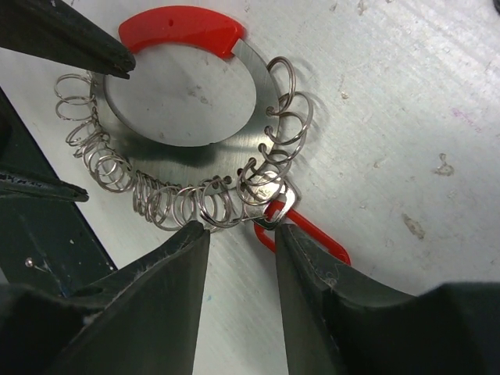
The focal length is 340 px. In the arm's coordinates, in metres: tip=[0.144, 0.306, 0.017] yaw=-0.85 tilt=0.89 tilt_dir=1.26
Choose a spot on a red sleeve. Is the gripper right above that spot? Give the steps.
Red sleeve: at (180, 26)
Spot straight below the gripper: (255, 222)
Error right in the image ≈ -0.043 m
Error up in the image ≈ 0.094 m
Image right, in the arm's axes = (cos(yaw), sin(yaw)) = (cos(-0.85), sin(-0.85)) = (0.660, -0.751)
Image up, in the arm's axes = (-sin(yaw), cos(yaw)) = (0.751, 0.660)
Move = error right × image right + error up × image up = -0.043 × (0.660, -0.751) + 0.094 × (0.751, 0.660) = (0.042, 0.094) m
Goal = tip + move = (0.144, 0.306) + (0.042, 0.094) = (0.186, 0.400) m
Length of the move = √(0.042² + 0.094²) = 0.103 m
Lined up (within 0.02 m)? 0.103 ≥ 0.02, so no
